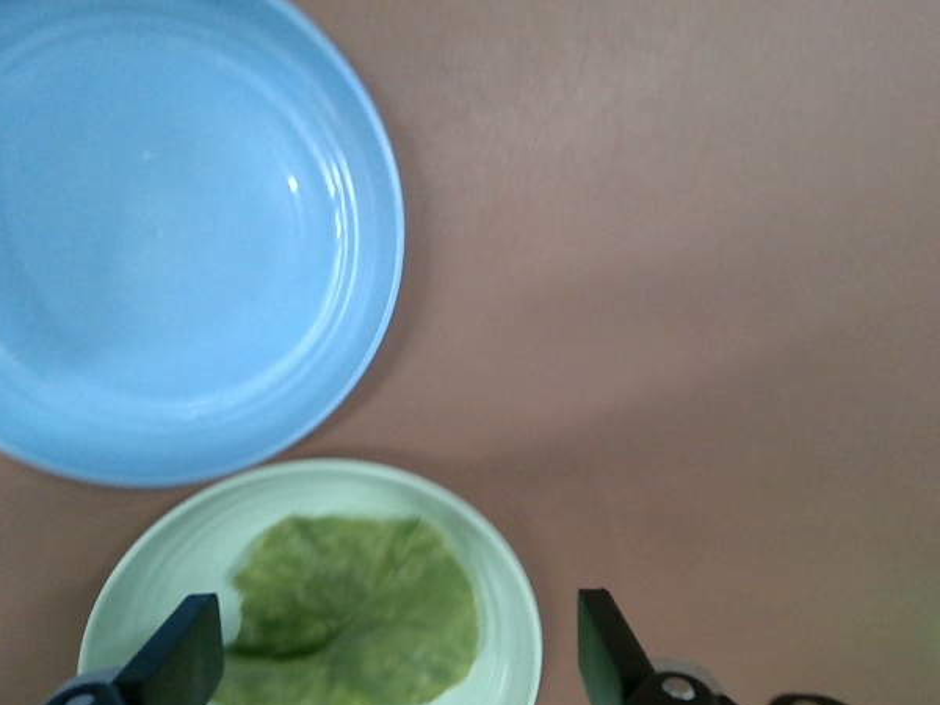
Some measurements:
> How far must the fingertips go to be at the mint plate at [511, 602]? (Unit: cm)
about 12.7 centimetres
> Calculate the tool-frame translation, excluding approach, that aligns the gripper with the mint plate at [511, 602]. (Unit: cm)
right by 4.3 centimetres, down by 5.5 centimetres
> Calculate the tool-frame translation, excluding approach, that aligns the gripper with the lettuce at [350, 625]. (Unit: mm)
left by 31 millimetres, down by 68 millimetres
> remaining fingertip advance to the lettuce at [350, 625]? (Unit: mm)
about 110 millimetres
